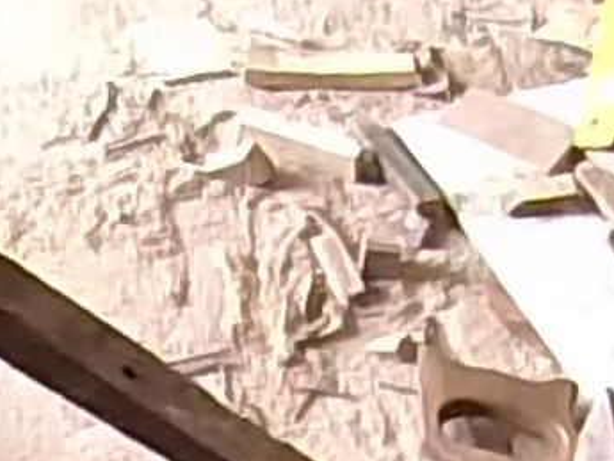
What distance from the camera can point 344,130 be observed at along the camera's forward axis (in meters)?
1.033

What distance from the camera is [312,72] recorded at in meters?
1.097

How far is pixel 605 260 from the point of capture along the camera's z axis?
3.025 ft

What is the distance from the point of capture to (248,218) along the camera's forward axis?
974 millimetres

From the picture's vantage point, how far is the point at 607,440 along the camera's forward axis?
0.659 metres

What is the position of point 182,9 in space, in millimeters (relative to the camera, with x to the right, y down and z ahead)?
(-111, -197, 1178)

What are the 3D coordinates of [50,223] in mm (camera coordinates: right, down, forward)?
(-188, -5, 971)

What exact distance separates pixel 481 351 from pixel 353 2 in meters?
0.424

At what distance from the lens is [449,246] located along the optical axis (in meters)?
0.944

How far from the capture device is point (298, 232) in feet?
3.125

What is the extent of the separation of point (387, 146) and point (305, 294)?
0.519ft

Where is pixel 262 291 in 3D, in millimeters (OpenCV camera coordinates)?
(-31, 41, 911)

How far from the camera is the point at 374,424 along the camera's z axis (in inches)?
32.75

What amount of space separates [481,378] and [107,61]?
18.63 inches

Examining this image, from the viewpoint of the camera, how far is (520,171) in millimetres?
976
